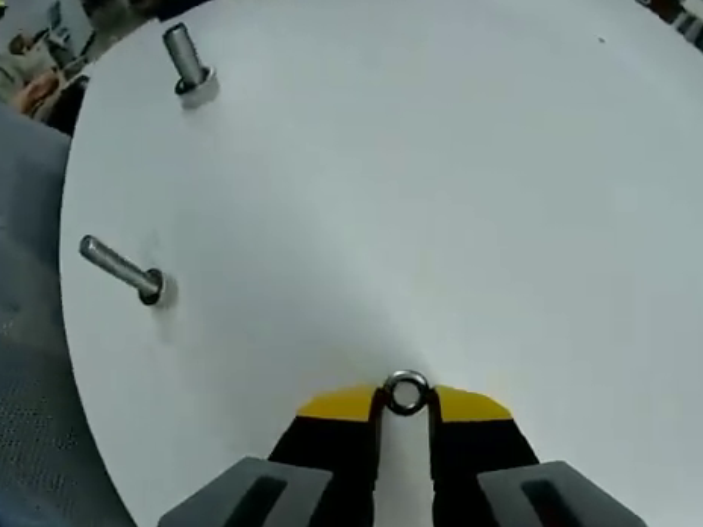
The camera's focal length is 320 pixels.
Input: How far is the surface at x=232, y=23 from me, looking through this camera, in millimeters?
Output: Estimated at 279 millimeters.
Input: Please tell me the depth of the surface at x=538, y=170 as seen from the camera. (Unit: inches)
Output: 6.4 inches, roughly.
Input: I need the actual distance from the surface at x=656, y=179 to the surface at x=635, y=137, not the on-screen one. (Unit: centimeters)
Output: Straight line: 4.5 centimeters.
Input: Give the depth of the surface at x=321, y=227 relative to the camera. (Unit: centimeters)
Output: The surface at x=321, y=227 sits about 15.9 centimeters away.
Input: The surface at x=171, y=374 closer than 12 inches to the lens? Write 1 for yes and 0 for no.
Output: 1
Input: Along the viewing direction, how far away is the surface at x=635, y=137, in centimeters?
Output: About 17.3 centimeters.
